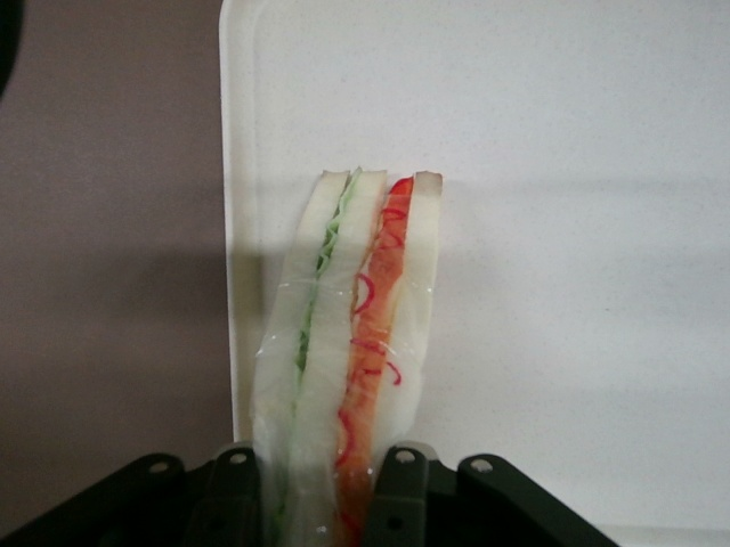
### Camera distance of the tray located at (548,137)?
approximately 18.5 cm

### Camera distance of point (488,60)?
approximately 18.2 cm

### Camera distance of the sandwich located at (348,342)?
approximately 11.9 cm

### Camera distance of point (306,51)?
approximately 18.4 cm

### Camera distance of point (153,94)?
approximately 19.2 cm

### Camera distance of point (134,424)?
approximately 21.4 cm

